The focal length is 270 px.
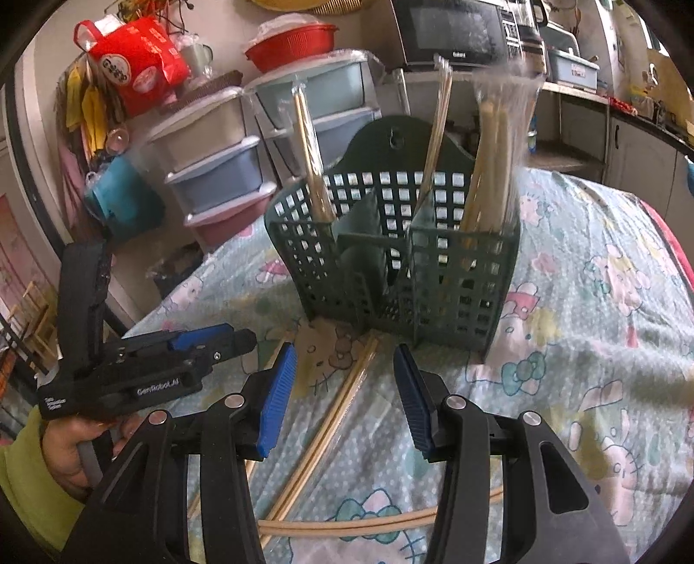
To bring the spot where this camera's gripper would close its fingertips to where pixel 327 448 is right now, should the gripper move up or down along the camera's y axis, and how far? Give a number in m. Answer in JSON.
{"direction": "down", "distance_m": 0.074}

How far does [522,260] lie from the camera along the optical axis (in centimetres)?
23.8

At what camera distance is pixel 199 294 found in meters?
0.338

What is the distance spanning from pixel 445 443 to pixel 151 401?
14.2 cm

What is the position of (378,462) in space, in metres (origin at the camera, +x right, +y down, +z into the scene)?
(0.022, 0.113, 0.142)

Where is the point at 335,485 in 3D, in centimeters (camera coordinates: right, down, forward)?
(-0.6, 12.8, 13.5)

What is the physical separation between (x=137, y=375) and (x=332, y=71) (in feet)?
2.423

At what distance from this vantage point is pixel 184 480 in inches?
2.10

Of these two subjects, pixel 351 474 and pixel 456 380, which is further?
pixel 456 380

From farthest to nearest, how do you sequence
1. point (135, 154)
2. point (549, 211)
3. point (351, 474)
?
point (135, 154) → point (549, 211) → point (351, 474)

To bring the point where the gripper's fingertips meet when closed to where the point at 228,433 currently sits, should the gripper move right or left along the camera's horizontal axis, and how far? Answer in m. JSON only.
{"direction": "left", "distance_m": 0.034}

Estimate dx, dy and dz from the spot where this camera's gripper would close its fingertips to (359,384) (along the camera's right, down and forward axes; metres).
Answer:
(0.010, 0.037, 0.059)

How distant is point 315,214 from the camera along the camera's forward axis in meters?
0.225

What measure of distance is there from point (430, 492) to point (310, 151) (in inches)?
10.78

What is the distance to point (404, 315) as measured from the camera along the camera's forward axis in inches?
7.61

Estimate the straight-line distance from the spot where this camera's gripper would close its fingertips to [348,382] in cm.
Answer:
7.2

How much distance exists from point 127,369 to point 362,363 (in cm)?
16.6

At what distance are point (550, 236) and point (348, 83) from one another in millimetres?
626

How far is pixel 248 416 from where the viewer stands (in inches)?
2.94

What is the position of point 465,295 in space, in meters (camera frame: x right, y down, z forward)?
(0.075, 0.006, 0.153)

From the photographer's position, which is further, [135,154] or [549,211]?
[135,154]

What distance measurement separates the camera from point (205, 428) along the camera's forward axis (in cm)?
6.3

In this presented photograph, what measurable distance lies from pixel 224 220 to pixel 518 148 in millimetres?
823

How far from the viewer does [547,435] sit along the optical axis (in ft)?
0.172

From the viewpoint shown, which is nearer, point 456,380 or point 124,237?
point 456,380

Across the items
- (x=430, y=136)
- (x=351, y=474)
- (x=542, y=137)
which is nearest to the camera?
(x=351, y=474)

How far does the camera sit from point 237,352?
0.599 ft
